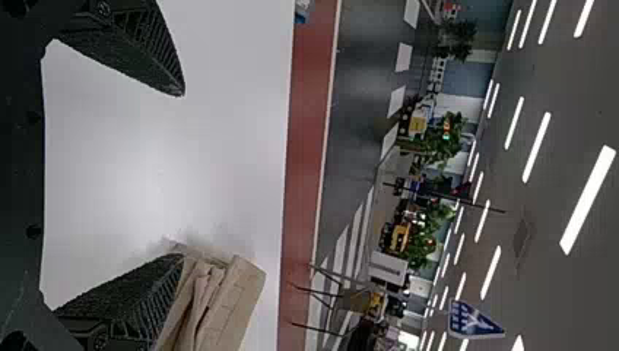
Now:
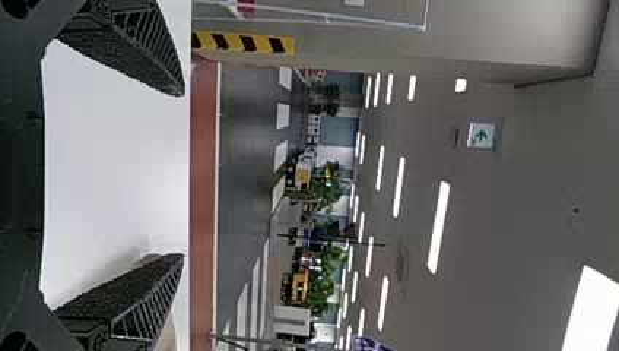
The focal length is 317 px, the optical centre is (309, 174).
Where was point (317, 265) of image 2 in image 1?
[421, 220]
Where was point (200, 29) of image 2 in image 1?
out of view
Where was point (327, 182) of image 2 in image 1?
[445, 134]
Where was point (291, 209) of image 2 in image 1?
[400, 160]
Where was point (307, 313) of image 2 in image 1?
[404, 265]
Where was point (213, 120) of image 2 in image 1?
[329, 57]
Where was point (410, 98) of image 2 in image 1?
[578, 34]
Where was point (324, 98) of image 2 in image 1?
[455, 39]
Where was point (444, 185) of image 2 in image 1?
[607, 151]
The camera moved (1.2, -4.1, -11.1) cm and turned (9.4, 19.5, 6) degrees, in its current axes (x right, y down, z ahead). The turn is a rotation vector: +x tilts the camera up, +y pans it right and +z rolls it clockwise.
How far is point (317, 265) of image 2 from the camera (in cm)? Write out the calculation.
Same point in image 1: (421, 220)
Lens distortion: small
With the camera's turn undone = (421, 220) rotated by (-9.4, -19.5, -6) degrees = (317, 264)
Parallax in y = 264 - 265 = -1 px, too small to triangulate
Depth ≈ 1056.5 cm
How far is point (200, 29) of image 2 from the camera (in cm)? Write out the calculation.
Same point in image 1: out of view, so can't triangulate
Depth ≈ 208.0 cm
